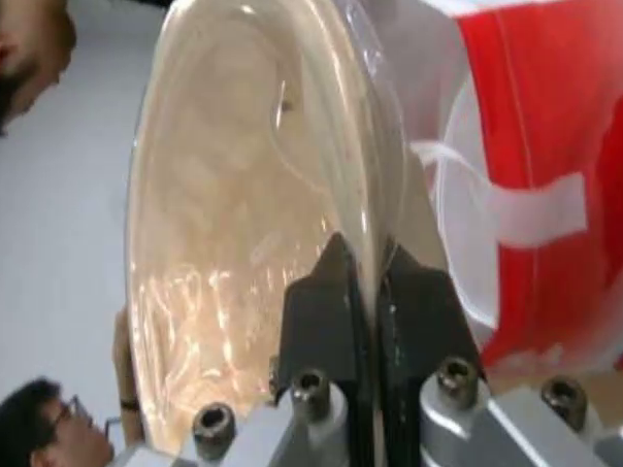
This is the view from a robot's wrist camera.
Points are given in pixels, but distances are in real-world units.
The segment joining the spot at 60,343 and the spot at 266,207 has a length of 141.4 inches.
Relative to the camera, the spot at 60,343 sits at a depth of 131.3 inches.
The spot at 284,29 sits 6.2 inches from the camera.
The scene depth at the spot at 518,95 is 10.0 inches.
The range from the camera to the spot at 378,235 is 5.2 inches.
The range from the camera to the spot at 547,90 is 10.2 inches.
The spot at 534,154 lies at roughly 9.9 inches from the camera.
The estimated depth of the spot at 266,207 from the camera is 7.8 inches.
